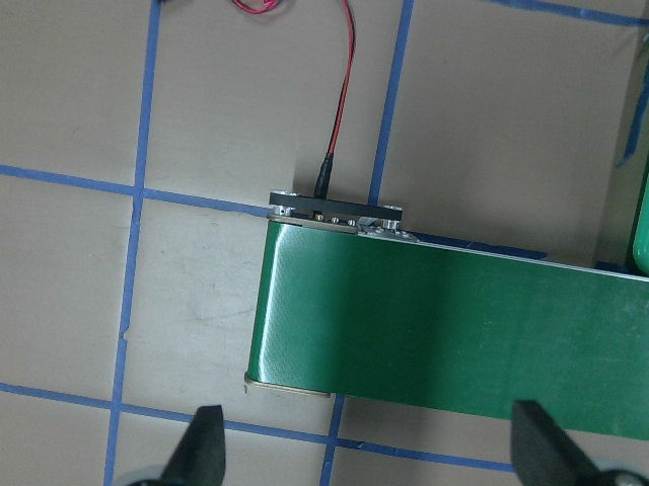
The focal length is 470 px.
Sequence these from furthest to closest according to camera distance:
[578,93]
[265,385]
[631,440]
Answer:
1. [631,440]
2. [578,93]
3. [265,385]

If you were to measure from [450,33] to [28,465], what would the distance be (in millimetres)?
649

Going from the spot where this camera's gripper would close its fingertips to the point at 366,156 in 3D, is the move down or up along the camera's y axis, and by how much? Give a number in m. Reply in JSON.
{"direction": "up", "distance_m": 0.147}

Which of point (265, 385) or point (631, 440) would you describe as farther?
point (631, 440)

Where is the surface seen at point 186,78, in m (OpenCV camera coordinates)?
(-0.140, -0.165, 0.465)

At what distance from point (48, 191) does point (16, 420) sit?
0.854ft

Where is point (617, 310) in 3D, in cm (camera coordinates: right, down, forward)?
(26.1, 5.9, 42.3)

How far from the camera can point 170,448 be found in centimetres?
52.3

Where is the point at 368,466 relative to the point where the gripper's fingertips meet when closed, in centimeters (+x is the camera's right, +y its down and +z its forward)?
(3.4, 18.9, 36.2)

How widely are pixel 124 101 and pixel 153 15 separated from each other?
0.289 feet

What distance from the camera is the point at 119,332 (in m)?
0.504

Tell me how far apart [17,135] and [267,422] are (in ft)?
1.304

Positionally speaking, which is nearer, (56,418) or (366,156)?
(366,156)

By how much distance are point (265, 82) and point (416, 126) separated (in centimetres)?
15.6

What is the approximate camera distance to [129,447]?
52.3 centimetres

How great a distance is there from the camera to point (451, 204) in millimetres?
479

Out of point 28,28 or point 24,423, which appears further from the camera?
point 24,423

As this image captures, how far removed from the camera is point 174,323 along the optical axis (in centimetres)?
50.2

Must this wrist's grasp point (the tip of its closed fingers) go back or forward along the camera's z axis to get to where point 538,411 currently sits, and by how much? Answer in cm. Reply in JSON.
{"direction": "back", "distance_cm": 2.6}

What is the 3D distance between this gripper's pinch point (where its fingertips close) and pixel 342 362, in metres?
0.271

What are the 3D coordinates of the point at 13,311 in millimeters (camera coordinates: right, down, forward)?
(-336, 71, 503)

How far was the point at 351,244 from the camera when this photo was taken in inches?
16.24

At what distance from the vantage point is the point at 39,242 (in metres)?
0.491

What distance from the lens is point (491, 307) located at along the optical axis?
41.7 cm

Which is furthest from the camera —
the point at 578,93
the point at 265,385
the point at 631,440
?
the point at 631,440

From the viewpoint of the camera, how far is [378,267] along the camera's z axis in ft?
1.361

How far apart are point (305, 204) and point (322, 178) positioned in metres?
0.064
